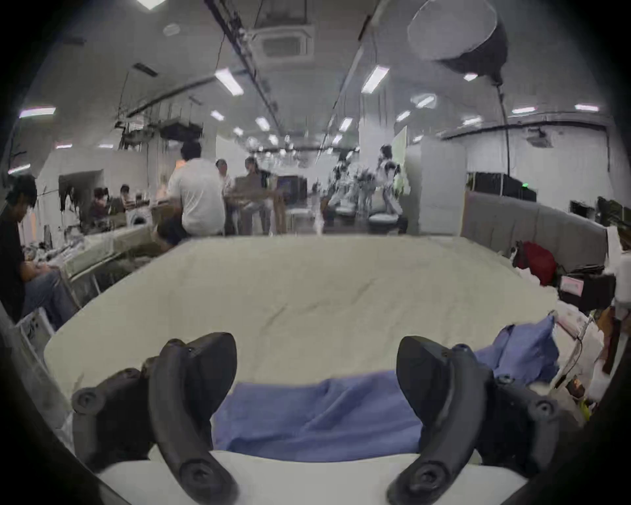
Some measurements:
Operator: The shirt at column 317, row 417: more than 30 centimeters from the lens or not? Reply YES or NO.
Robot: NO
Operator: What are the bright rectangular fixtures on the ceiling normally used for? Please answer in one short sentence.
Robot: They are normally used to illuminate the room.
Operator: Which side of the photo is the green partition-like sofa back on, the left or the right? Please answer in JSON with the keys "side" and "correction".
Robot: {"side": "right", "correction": "The upholstered, partition-like back is grey, not green."}
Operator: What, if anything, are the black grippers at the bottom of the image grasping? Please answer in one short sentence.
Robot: The grippers do not appear to be grasping anything, as their jaws look open and empty.
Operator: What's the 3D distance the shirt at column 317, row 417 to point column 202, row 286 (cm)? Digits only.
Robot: 52.1
